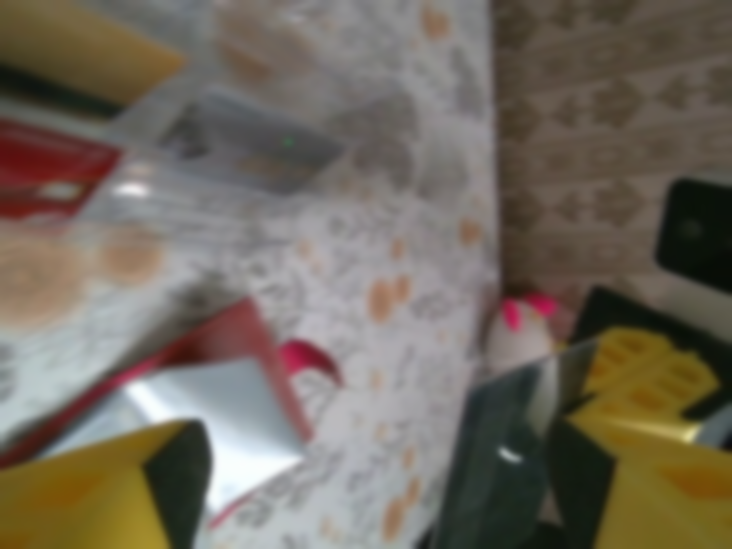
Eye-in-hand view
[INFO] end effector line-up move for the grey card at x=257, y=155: left: 5.3 cm, up: 3.3 cm
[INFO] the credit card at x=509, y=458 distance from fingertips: 5.4 cm
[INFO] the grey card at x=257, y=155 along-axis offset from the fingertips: 13.4 cm
